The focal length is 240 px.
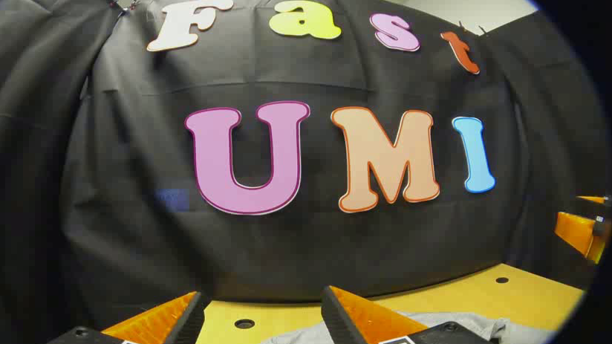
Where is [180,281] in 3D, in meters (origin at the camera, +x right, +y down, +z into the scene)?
(-0.344, 0.352, 0.535)

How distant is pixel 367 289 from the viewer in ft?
1.998

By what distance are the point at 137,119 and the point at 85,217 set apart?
0.357 meters

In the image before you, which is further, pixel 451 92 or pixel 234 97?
pixel 451 92

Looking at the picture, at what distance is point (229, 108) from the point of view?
0.587m

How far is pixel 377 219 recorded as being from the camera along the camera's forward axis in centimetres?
63.1

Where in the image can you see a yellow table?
(521, 301)

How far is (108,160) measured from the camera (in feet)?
1.620

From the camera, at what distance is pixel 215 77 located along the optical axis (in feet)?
1.947

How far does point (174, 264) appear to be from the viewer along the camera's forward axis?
53.7cm

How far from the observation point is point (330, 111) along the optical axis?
63.3 cm

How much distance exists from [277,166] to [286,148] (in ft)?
0.180

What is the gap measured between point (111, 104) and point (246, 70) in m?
0.426

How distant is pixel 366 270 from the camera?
61.6cm

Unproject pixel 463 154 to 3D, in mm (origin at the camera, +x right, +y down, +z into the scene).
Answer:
(549, -75, 691)

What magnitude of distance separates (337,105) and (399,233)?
0.440 m

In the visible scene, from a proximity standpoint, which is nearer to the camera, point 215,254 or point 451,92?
point 215,254
